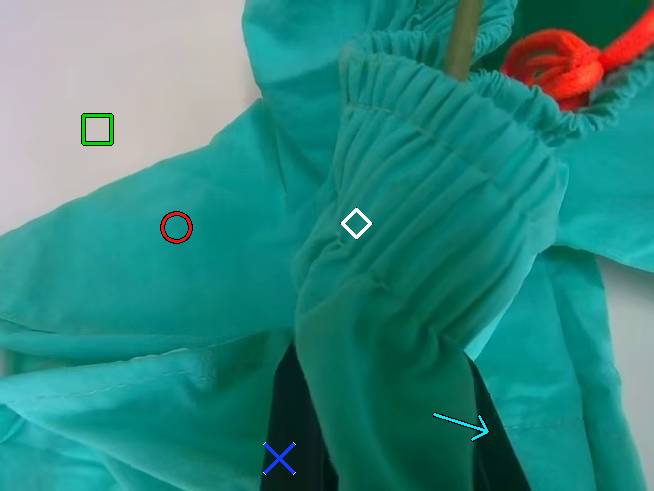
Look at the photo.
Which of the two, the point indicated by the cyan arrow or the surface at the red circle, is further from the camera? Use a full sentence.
In this photo, of the point indicated by the cyan arrow and the surface at the red circle, the more distant one is the surface at the red circle.
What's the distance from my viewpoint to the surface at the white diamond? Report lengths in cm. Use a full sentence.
The surface at the white diamond has a depth from the camera of 6.9 cm.
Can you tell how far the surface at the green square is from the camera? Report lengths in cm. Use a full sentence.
Seen from the camera, the surface at the green square lies at a depth of 20.5 cm.
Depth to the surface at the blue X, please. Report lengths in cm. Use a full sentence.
The surface at the blue X appears at a camera distance of 5.7 cm.
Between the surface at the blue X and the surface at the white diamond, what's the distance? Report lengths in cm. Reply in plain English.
Straight-line distance, the surface at the blue X to the surface at the white diamond: 3.8 cm.
